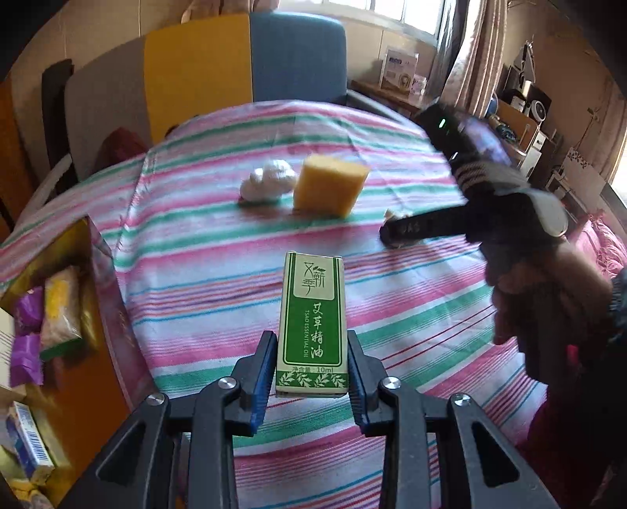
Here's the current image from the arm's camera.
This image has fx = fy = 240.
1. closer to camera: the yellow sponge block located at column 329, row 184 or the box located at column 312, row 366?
The box
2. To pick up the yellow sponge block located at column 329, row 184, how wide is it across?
6.5 centimeters
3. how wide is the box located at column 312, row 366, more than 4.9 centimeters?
No
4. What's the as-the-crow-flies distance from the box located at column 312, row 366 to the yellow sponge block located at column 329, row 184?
19.3 centimeters
